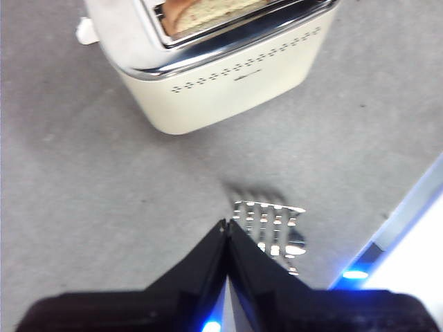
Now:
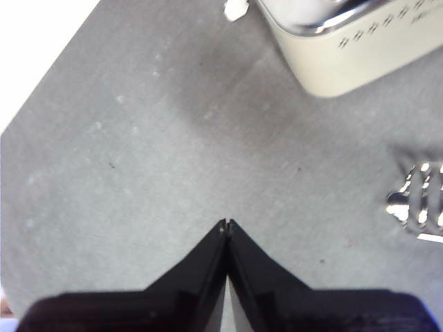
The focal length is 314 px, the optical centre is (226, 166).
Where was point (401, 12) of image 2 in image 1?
[224, 73]
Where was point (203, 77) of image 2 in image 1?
[46, 97]
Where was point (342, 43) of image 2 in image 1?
[175, 91]
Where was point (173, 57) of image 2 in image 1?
[12, 70]
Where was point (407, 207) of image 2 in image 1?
hidden
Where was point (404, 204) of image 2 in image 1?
hidden
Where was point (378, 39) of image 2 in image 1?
[209, 92]
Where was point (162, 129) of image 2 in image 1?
out of view
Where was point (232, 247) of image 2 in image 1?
on the gripper
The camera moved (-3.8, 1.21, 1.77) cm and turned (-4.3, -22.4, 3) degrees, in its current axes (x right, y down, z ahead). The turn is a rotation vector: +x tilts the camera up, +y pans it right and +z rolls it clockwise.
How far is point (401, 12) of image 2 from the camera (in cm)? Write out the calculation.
Same point in image 1: (224, 73)
Lens distortion: small
Corrected for the turn = (224, 73) rotated by (4.3, 22.4, -3) degrees = (349, 35)
Parallax in x = 349 - 401 = -52 px
Pixels from centre = 349 - 226 = 123 px
Depth = (focal length · move right - pixels from centre · move ahead) / parallax = (314 · (-3.8) - 123 · 1.77) / (-52) = (-1193.2 - 217.71) / (-52) = -1410.91 / (-52) = 27.1 cm
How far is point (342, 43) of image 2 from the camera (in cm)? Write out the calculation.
Same point in image 1: (175, 91)
Lens distortion: small
Corrected for the turn = (175, 91) rotated by (4.3, 22.4, -3) degrees = (295, 64)
Parallax in x = 295 - 342 = -47 px
Pixels from centre = 295 - 226 = 69 px
Depth = (focal length · move right - pixels from centre · move ahead) / parallax = (314 · (-3.8) - 69 · 1.77) / (-47) = (-1193.2 - 122.13) / (-47) = -1315.33 / (-47) = 28.0 cm
